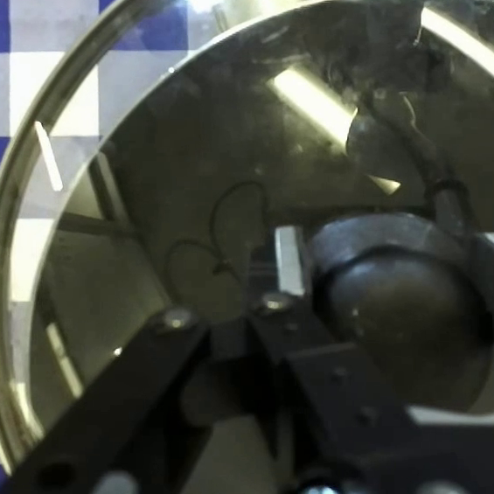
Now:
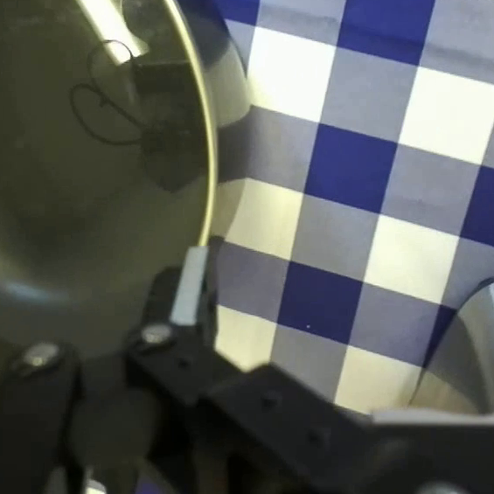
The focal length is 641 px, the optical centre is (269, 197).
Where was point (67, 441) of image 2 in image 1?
on the gripper
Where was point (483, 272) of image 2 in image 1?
out of view
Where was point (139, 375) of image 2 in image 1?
on the gripper
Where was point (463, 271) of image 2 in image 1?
out of view
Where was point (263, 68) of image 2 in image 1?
out of view
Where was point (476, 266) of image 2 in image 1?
out of view
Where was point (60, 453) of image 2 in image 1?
on the gripper
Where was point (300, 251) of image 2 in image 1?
out of view
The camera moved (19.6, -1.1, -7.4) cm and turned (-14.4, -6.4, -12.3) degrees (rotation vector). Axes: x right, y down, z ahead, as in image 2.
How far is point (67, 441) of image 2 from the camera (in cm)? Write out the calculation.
Same point in image 1: it moves with the camera, so can't triangulate
Depth ~ 9.4 cm
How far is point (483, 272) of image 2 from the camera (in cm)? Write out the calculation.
Same point in image 1: out of view, so can't triangulate
Depth ~ 34.8 cm
